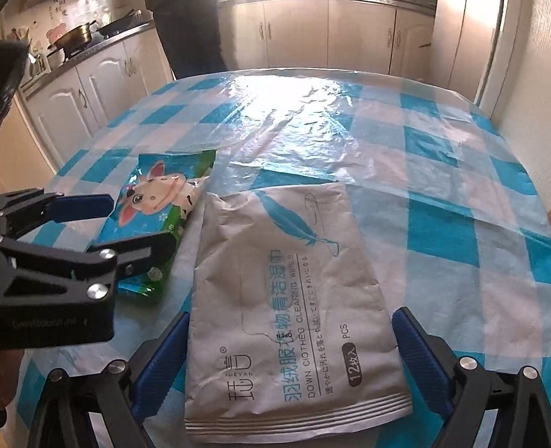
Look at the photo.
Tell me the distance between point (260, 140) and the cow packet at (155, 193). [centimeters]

About 10.6 cm

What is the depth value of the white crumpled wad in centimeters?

I don't see the white crumpled wad anywhere in the frame.

